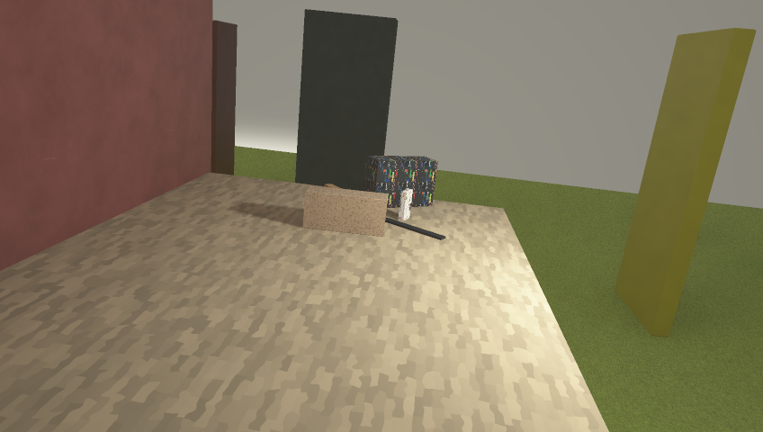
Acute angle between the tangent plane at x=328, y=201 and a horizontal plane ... 90 degrees
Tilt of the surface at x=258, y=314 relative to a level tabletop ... 0 degrees
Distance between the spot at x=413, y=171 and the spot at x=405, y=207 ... 130 mm
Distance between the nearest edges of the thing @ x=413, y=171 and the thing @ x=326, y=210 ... 138 mm
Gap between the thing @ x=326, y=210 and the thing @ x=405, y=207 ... 73 mm
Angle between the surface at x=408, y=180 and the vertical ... 0 degrees
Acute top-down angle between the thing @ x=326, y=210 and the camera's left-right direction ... 3 degrees
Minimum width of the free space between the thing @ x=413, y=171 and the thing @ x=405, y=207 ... 66 mm
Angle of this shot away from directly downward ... 74 degrees
